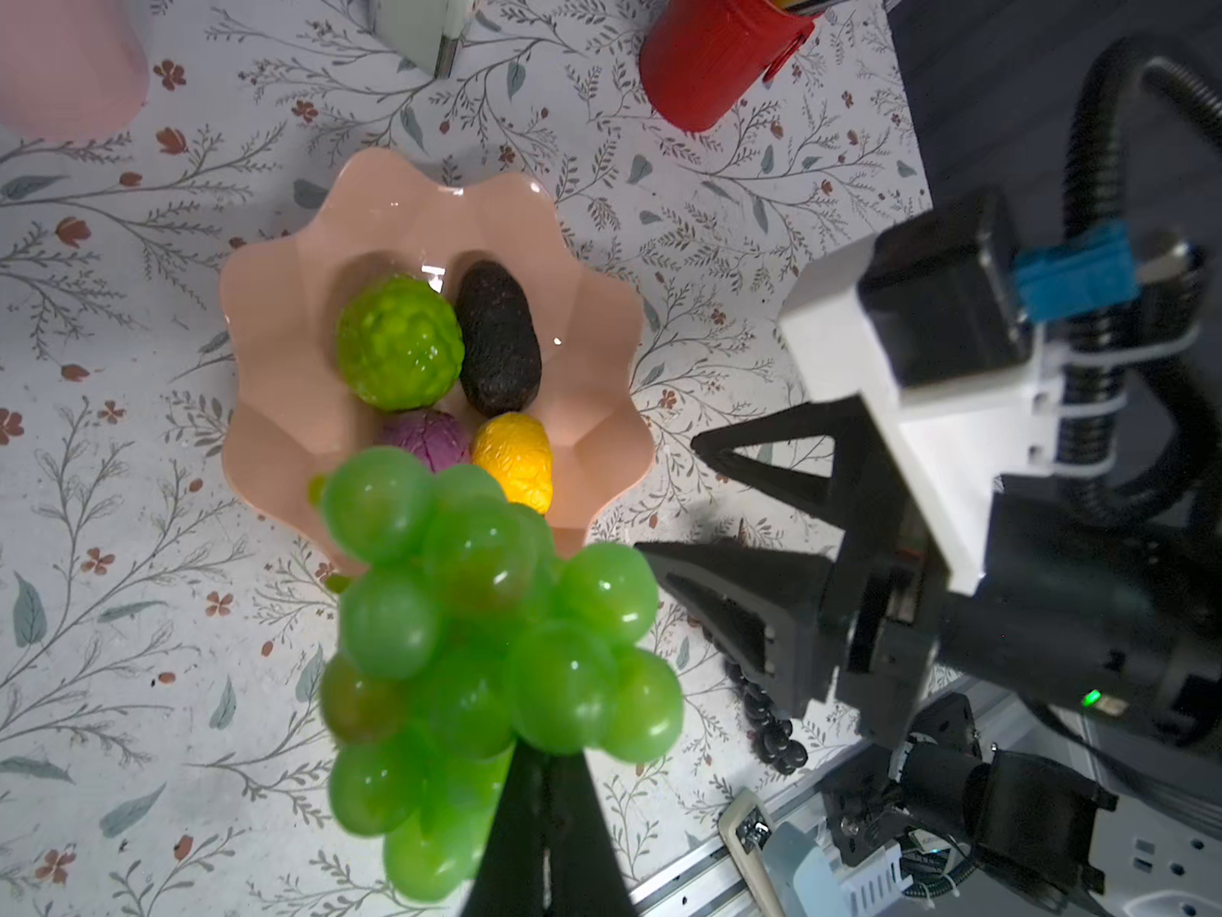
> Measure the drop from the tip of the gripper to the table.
255 millimetres
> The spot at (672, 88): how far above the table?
22 millimetres
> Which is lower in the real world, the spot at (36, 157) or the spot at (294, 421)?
the spot at (36, 157)
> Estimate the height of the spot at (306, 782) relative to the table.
0 millimetres
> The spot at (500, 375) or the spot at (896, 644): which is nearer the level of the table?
the spot at (500, 375)
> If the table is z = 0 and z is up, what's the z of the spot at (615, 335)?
52 millimetres
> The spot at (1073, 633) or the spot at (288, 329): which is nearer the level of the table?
the spot at (288, 329)
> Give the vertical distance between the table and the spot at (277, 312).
46 millimetres
